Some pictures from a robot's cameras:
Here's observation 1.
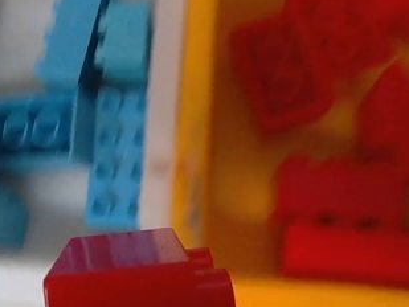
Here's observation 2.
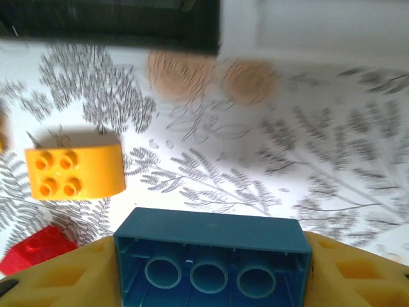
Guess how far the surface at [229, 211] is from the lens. About 159 millimetres from the camera.
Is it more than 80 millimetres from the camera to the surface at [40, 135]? yes
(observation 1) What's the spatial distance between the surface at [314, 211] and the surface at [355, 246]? They're about 20 millimetres apart.
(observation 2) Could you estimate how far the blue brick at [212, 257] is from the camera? The blue brick at [212, 257] sits about 78 millimetres away.
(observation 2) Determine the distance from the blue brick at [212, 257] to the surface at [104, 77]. That's roughly 130 millimetres.
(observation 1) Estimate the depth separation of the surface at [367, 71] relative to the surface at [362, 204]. About 43 millimetres further away.
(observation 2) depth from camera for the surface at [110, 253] Estimated at 80 millimetres.
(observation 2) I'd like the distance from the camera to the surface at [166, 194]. Somewhere near 163 millimetres.
